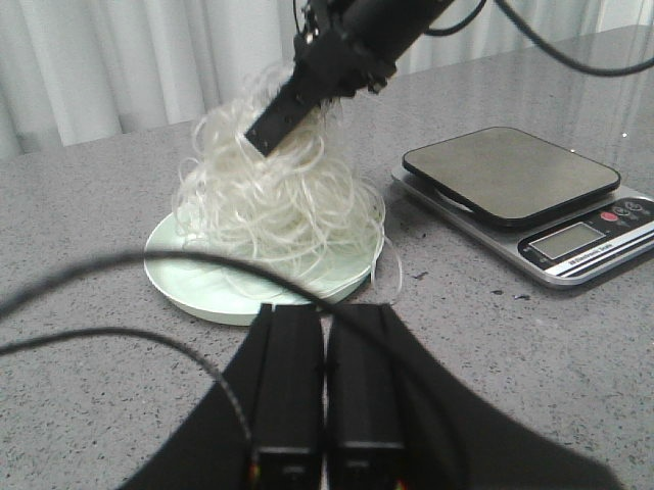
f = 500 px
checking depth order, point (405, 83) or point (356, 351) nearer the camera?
Point (356, 351).
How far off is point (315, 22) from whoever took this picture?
Approximately 28.2 centimetres.
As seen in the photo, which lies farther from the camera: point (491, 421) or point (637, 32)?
Point (637, 32).
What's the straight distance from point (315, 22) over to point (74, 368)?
Approximately 25.2 centimetres.
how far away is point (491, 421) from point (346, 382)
Approximately 2.8 centimetres.
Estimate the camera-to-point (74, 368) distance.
Approximately 31.0 centimetres.
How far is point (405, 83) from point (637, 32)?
Approximately 52.4 centimetres.
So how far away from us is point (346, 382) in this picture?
Approximately 9.2 centimetres.
